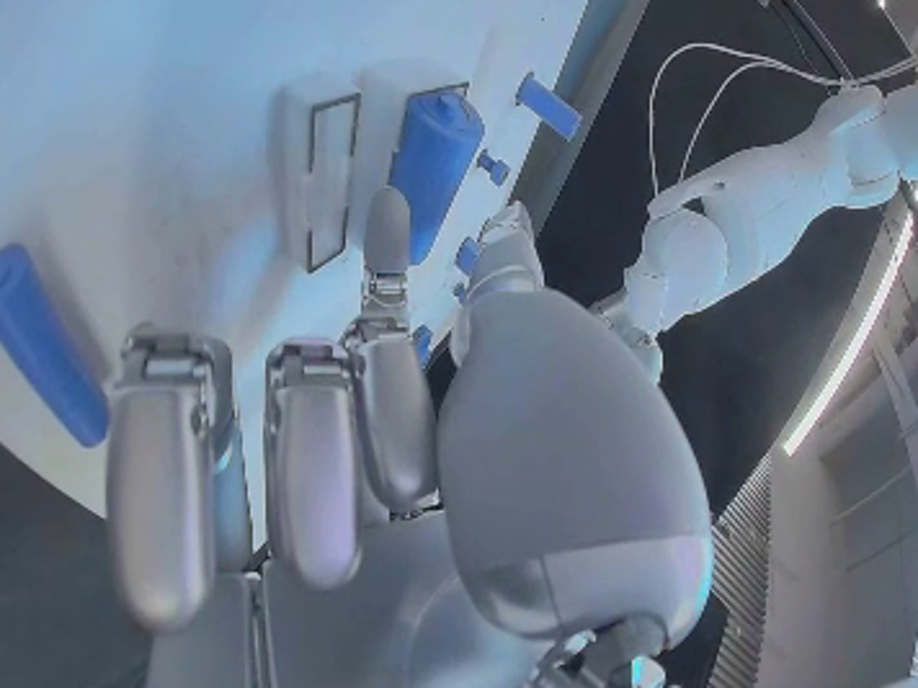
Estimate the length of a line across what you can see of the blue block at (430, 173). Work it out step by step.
Real span ≈ 2.6 cm
Edge pixels: (394, 165), (461, 181)
Span in the image = √((461 − 394)² + (181 − 165)²) = 69 px
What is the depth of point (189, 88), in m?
0.063
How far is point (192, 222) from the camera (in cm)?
8.2
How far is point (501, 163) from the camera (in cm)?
20.9
